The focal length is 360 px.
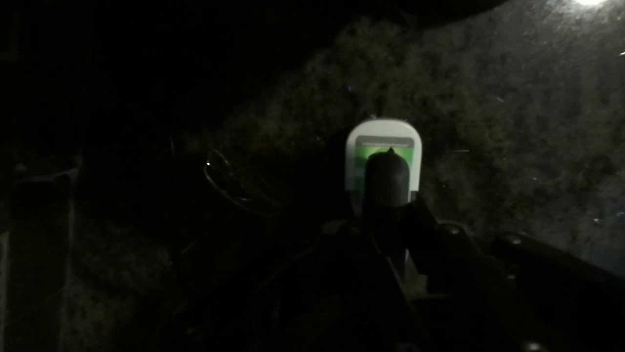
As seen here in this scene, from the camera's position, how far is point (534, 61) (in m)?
0.188

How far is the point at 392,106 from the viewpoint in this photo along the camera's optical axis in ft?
0.672

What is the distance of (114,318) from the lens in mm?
273

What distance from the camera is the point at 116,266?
26.1 centimetres

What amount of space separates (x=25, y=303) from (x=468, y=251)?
0.919 ft

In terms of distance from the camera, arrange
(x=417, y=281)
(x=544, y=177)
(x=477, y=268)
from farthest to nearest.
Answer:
(x=417, y=281) → (x=544, y=177) → (x=477, y=268)

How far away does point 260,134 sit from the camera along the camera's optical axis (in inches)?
8.70

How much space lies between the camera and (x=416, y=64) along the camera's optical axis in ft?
0.648

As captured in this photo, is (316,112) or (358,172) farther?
(316,112)

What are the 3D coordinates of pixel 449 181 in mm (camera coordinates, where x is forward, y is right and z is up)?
(209, 79, -2)

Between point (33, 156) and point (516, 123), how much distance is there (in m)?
0.279

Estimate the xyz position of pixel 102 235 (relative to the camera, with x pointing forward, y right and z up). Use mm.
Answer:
(257, -152, -42)

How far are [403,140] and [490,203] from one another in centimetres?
7.5

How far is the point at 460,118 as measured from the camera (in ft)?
0.657

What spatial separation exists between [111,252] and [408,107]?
0.228 metres

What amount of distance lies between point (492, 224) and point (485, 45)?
10.1 cm

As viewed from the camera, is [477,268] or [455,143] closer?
[477,268]

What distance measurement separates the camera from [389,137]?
0.579ft

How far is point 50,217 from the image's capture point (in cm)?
23.9

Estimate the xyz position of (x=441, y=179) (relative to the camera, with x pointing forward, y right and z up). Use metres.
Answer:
(0.210, 0.074, -0.001)

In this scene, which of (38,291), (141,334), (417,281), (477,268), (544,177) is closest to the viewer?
(477,268)
